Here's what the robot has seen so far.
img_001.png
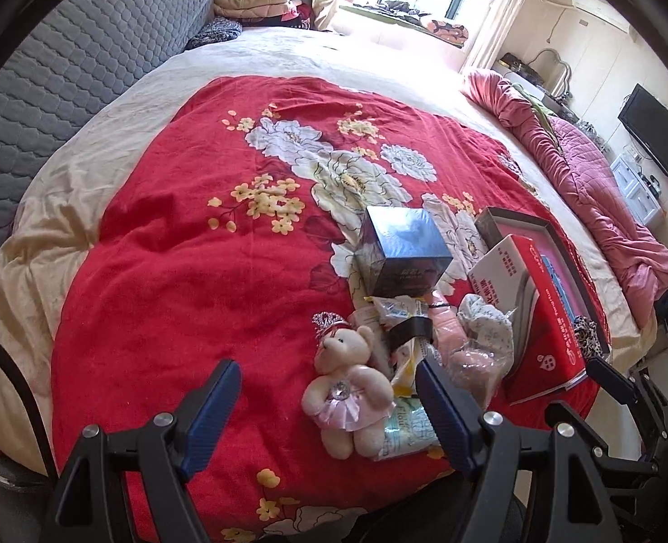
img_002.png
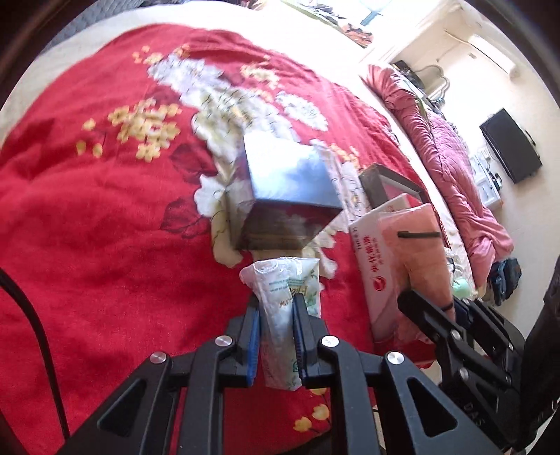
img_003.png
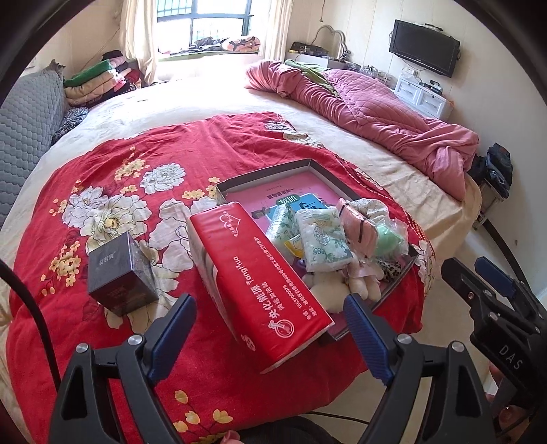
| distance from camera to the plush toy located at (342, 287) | 0.24 m. |
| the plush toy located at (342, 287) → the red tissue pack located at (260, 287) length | 0.11 m. |
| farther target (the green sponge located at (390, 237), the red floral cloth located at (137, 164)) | The red floral cloth. |
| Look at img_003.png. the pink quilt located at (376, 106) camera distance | 0.63 m. |
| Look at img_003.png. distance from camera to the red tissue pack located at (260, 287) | 0.18 m. |
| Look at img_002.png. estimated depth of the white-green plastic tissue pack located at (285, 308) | 0.11 m. |
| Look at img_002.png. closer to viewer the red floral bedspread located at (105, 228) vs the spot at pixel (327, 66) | The red floral bedspread located at (105, 228). |
